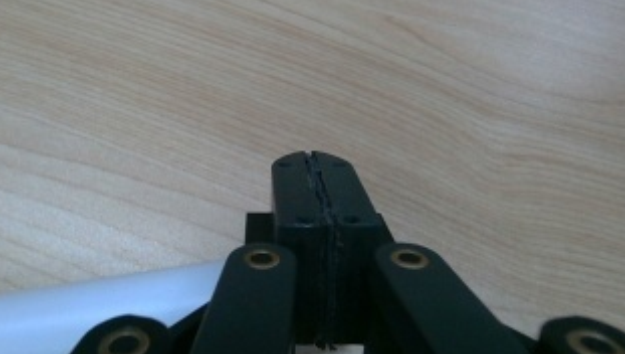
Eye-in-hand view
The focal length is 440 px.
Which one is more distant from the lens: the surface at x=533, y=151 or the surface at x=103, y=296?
surface at x=533, y=151
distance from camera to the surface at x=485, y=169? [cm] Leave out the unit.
14.9
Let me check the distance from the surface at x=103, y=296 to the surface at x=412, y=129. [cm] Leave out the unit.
10.9
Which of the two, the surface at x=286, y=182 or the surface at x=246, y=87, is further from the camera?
surface at x=246, y=87
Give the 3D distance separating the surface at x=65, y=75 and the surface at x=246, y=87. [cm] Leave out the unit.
6.5
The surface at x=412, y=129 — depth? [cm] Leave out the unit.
15.3
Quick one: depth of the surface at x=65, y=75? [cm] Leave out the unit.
14.8
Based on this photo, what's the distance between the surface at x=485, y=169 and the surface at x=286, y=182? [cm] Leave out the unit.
8.3
